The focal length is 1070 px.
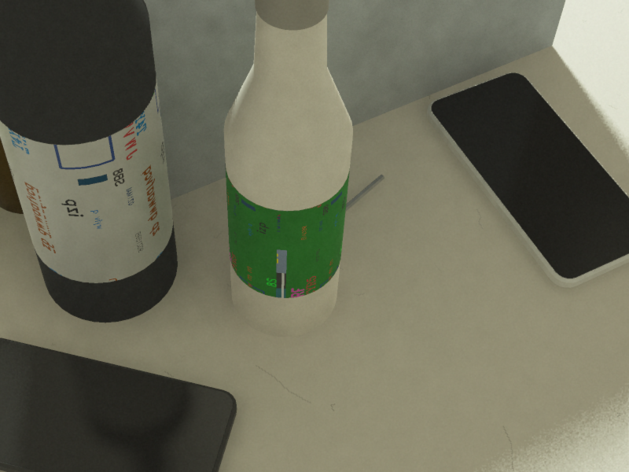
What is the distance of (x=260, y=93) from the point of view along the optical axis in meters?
0.459

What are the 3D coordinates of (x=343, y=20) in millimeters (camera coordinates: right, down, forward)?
(16, -121, 600)

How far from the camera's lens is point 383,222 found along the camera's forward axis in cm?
63.8

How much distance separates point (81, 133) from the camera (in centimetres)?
46.4

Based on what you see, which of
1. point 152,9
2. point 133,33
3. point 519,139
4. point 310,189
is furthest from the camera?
point 519,139

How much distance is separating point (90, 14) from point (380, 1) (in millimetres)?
220

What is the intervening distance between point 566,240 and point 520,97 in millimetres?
115

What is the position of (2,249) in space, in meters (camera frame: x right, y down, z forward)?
(-0.180, 0.008, 0.616)

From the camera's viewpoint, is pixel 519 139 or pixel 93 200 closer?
pixel 93 200

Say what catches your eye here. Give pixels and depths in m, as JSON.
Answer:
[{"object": "phone", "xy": [538, 177], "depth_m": 0.652}]

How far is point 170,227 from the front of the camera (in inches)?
22.53

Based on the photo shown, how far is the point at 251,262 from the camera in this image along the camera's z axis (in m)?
0.539

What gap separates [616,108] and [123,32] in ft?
1.234

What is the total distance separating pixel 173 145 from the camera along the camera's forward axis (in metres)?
0.606

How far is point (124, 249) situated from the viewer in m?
0.541

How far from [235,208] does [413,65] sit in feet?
0.669

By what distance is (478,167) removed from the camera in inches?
25.79

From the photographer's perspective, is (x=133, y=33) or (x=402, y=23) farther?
(x=402, y=23)
